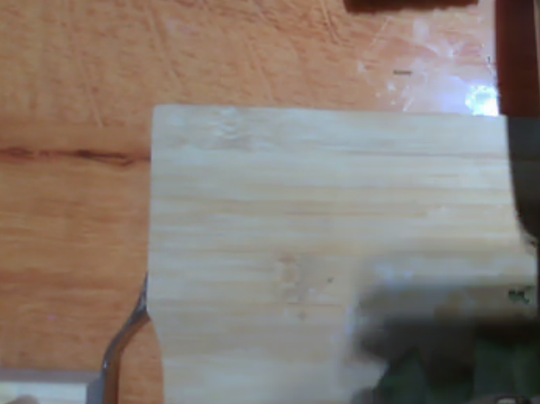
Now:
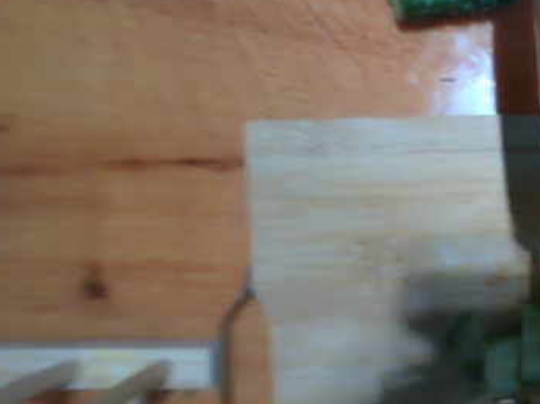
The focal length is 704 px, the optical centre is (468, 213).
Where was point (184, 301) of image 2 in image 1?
[65, 323]
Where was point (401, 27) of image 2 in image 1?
[350, 7]
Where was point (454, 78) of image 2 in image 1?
[411, 71]
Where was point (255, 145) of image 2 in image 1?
[162, 134]
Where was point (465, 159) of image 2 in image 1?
[419, 164]
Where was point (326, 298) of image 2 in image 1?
[238, 326]
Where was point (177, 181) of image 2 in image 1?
[66, 176]
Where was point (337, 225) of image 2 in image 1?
[258, 236]
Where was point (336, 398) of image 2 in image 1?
out of view
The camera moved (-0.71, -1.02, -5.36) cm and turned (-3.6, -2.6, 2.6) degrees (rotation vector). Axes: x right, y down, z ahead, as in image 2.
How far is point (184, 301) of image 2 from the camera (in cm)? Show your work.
Same point in image 1: (65, 323)
Lens distortion: small
Corrected for the turn = (65, 323) rotated by (3.6, 2.6, -2.6) degrees = (114, 293)
Disparity in x = 114 - 184 = -70 px
Pixels from centre = 114 - 468 = -354 px
Depth = (focal length · move right - pixels from centre · move ahead) / disparity = (704 · (-0.71) - (-354) · (-5.36)) / (-70) = (-499.84 - 1897.44) / (-70) = -2397.28 / (-70) = 34.2 cm
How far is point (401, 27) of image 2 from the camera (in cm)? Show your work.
Same point in image 1: (350, 7)
Lens distortion: small
Corrected for the turn = (350, 7) rotated by (3.6, 2.6, -2.6) degrees = (370, -35)
Disparity in y = -35 - 27 = -62 px
Pixels from centre = -35 - 213 = -248 px
Depth = (focal length · move down - pixels from centre · move ahead) / disparity = (704 · (-1.02) - (-248) · (-5.36)) / (-62) = (-718.08 - 1329.28) / (-62) = -2047.36 / (-62) = 33.0 cm
